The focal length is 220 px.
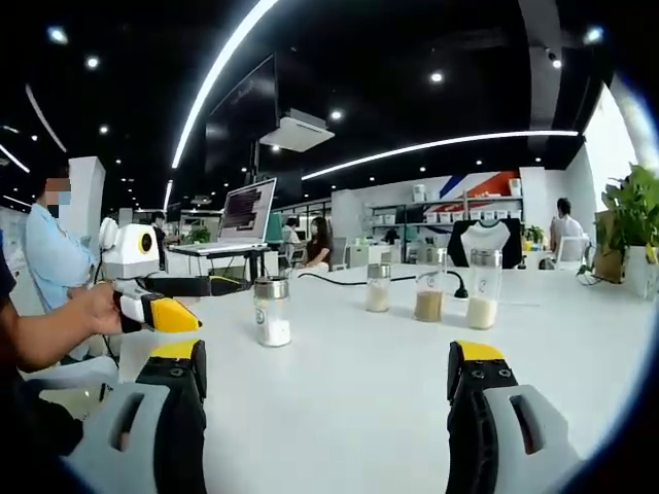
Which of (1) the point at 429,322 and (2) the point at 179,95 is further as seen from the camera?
(2) the point at 179,95

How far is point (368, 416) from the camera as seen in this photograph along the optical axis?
129 mm

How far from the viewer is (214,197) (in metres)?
5.563

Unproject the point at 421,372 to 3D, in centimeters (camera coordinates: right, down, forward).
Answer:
(9.7, 13.0, 18.2)

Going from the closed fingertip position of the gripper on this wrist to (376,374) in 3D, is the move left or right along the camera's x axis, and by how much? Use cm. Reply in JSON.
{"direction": "right", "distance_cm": 3.8}

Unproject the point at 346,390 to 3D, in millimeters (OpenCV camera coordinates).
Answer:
(17, 132, 166)

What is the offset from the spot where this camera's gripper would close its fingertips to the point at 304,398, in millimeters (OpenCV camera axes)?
(-31, 77, 26)

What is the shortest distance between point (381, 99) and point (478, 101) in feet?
5.098

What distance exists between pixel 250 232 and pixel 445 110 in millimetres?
3569

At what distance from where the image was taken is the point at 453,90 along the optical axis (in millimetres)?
2067

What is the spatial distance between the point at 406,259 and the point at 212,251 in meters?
3.897

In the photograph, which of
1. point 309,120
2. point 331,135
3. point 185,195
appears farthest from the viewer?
point 185,195

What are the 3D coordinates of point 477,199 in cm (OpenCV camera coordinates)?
(331.3, -104.6, 390.8)

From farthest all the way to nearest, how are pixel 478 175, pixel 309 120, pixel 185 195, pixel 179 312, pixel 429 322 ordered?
pixel 185 195 → pixel 478 175 → pixel 309 120 → pixel 429 322 → pixel 179 312

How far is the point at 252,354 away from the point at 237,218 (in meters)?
0.704

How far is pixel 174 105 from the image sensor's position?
2.171 metres

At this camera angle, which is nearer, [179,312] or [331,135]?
[179,312]

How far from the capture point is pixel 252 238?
738 millimetres

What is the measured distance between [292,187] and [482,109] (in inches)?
128.02

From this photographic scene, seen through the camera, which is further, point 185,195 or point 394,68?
point 185,195

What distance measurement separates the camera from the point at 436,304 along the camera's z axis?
1.020 ft

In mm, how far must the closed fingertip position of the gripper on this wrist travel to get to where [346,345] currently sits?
153

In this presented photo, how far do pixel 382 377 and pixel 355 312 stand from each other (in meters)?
0.207

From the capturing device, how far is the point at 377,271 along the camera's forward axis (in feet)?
1.263

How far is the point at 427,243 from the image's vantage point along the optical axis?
188.55 inches

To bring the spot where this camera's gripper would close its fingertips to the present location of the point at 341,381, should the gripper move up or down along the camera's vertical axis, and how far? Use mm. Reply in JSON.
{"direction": "down", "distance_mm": 75}

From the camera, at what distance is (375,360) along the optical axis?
218mm
